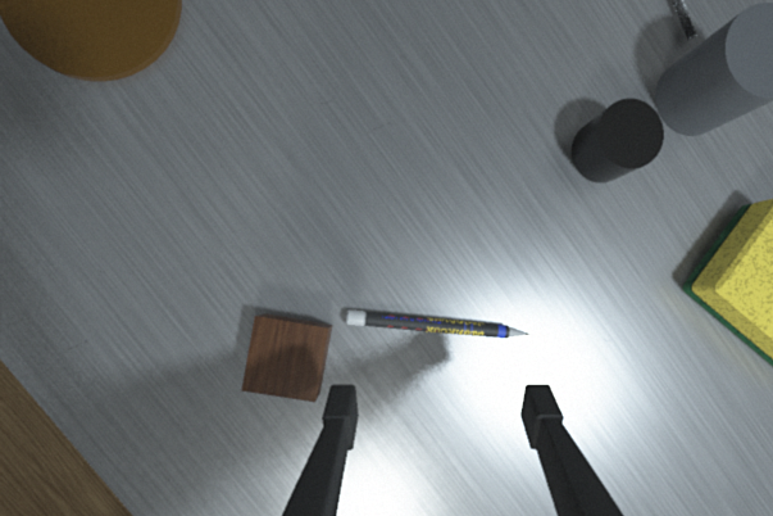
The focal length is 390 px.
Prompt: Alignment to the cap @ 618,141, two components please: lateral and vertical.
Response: right: 9.2 centimeters, up: 8.7 centimeters

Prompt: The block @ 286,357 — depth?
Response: 19.2 centimeters

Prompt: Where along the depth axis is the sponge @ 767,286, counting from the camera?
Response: 20.6 centimeters

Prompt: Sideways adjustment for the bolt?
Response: right: 14.1 centimeters

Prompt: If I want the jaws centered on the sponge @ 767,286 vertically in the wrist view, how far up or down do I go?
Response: up: 1.8 centimeters

